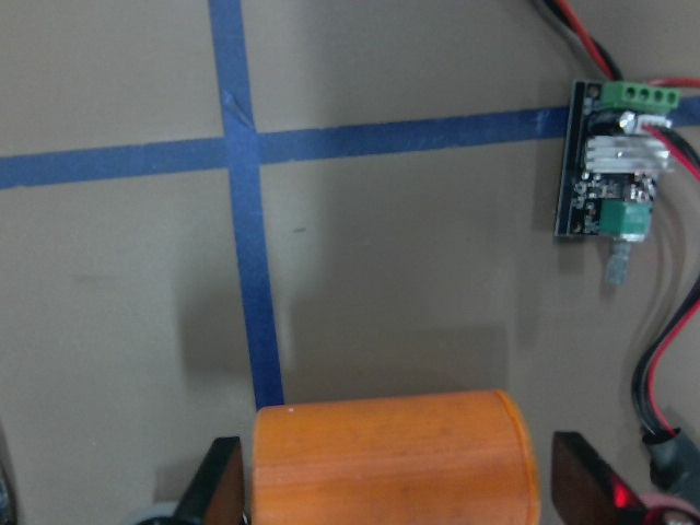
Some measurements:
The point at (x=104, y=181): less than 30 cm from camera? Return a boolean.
true
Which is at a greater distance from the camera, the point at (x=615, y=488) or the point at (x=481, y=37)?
the point at (x=481, y=37)
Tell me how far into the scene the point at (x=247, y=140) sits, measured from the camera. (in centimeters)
16.5 cm
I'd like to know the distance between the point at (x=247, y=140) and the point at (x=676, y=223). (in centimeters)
15.2 cm
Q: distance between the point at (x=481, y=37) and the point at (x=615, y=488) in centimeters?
13.5 cm
